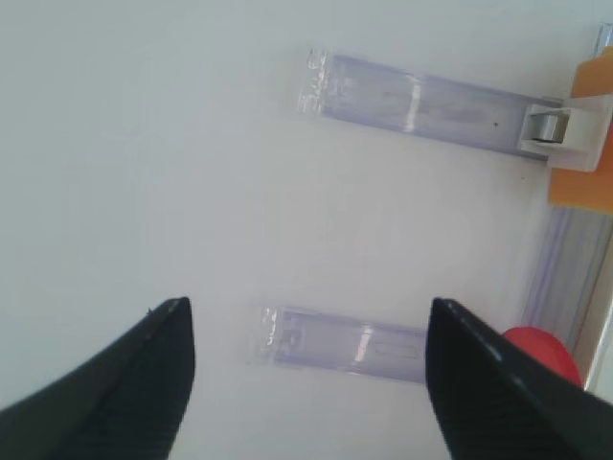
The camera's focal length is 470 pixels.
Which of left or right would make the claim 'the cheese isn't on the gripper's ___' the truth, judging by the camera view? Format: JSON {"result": "left"}
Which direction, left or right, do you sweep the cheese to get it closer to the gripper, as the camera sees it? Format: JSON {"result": "left"}
